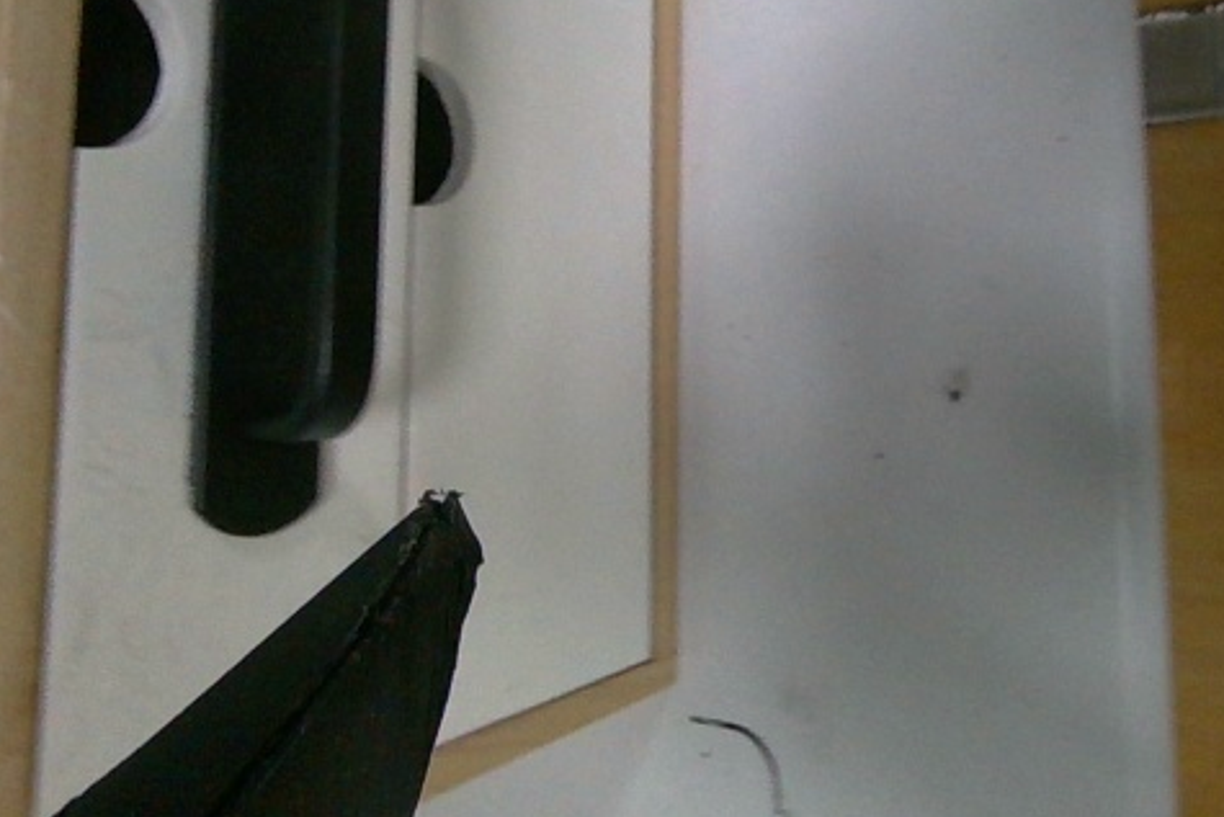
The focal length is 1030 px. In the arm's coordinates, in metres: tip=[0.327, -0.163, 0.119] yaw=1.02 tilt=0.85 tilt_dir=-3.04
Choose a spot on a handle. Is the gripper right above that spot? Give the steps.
Handle: pixel (300, 99)
Where the gripper would land: (1222, 431)
Error right in the image ~ -0.150 m
Error up in the image ~ 0.066 m
Image right, in the arm's axes = (cos(yaw), sin(yaw)) = (cos(1.02), sin(1.02)) = (0.523, 0.852)
Image up, in the arm's axes = (-sin(yaw), cos(yaw)) = (-0.852, 0.523)
Move = error right * image right + error up * image up = -0.150 * (0.523, 0.852) + 0.066 * (-0.852, 0.523) = (-0.135, -0.093) m
New position = tip + move = (0.327, -0.163) + (-0.135, -0.093) = (0.192, -0.256) m
Distance to move = sqrt((-0.135)**2 + (-0.093)**2) = 0.164 m
Lined up (within 0.02 m)? 0.164 >= 0.02, so no
